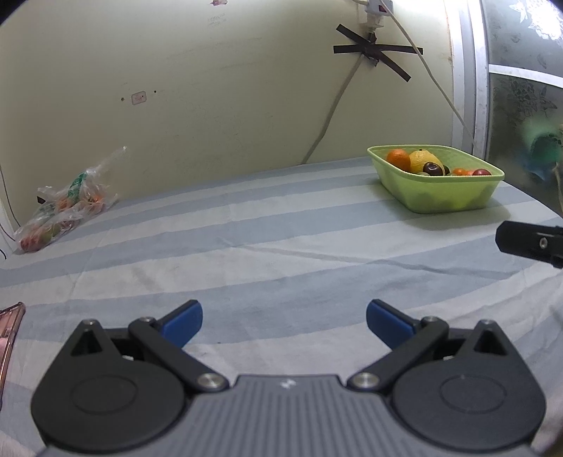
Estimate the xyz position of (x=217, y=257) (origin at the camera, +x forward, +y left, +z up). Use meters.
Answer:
(0.265, 0.073, -0.018)

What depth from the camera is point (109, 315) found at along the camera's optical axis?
0.202 metres

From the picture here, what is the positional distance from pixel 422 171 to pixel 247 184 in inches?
11.84

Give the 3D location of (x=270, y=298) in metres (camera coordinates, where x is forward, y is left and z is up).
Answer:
(0.208, 0.014, -0.047)

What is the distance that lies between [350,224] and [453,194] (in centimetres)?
13.4

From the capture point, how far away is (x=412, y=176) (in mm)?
258

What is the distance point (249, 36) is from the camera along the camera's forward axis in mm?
401

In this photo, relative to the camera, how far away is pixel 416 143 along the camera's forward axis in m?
0.575

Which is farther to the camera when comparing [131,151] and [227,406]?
[131,151]

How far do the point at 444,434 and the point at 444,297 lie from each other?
174 millimetres

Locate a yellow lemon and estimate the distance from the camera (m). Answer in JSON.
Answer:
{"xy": [424, 159], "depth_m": 0.303}

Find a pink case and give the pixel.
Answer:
(8,327)

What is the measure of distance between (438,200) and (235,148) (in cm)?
40.9

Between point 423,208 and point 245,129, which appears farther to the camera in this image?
point 245,129

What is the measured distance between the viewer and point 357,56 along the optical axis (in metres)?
0.450

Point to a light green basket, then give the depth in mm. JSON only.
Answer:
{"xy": [457, 196], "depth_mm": 267}

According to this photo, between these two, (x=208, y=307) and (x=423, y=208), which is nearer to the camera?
(x=208, y=307)

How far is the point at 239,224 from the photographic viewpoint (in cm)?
32.3

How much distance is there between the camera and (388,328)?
0.359ft

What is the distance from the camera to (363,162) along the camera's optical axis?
0.511m
